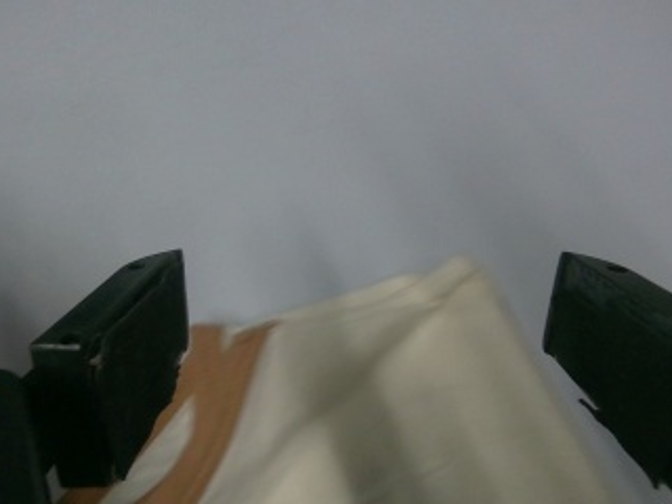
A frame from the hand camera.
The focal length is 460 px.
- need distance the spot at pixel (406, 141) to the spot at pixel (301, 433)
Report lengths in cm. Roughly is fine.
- Roughly 12 centimeters
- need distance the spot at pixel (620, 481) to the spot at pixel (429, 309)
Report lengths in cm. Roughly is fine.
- Roughly 7 centimeters
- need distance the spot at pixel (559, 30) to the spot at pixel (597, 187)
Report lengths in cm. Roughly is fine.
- Roughly 9 centimeters
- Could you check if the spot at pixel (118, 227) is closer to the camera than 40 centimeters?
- Yes
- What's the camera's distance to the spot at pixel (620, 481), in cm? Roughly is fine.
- Roughly 14 centimeters
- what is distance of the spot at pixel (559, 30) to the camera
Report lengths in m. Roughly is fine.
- Roughly 0.22 meters
